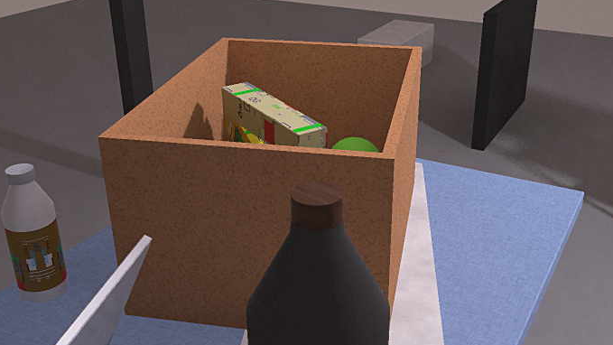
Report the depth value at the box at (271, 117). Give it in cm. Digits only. 84
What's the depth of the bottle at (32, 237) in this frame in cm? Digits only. 80
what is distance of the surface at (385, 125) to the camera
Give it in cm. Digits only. 106
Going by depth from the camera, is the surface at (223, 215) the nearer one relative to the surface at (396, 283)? yes
